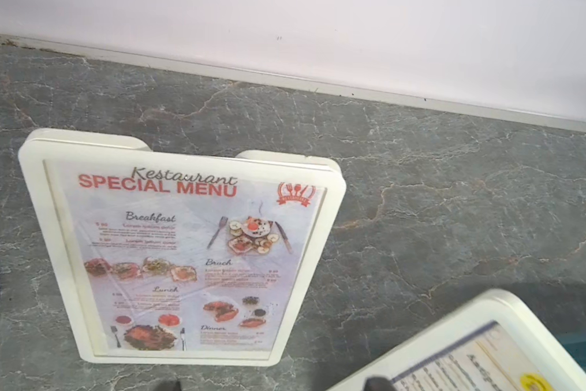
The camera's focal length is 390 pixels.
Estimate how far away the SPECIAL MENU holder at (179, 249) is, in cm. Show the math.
True size: about 16.7 cm
Edge pixels: (45, 242), (314, 271)
Size in the image = sqrt((314 - 45)^2 + (271 - 242)^2) = 271 px
Distance = focal length * true size / size in the image = 390 * 16.7 / 271 = 24.0 cm
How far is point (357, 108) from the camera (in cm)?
53.0
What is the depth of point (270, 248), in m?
0.244
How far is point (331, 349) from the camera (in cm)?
37.1
